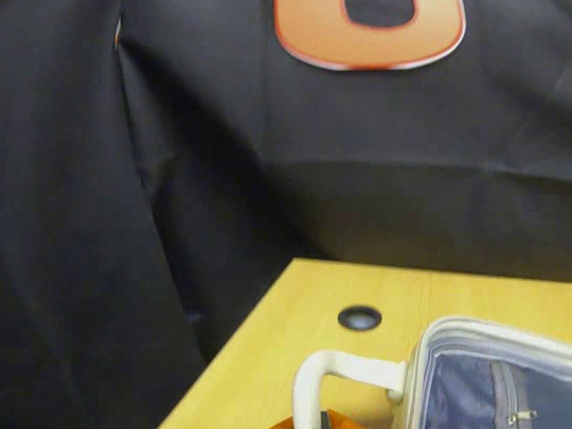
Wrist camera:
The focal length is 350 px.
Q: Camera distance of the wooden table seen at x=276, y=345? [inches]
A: 12.8 in
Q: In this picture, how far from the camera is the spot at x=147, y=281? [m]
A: 0.479 m
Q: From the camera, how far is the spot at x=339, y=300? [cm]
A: 40.0 cm
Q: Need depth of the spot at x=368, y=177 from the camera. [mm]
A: 438 mm
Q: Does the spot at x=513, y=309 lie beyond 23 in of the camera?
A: no
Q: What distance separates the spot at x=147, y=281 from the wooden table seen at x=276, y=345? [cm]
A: 26.0 cm
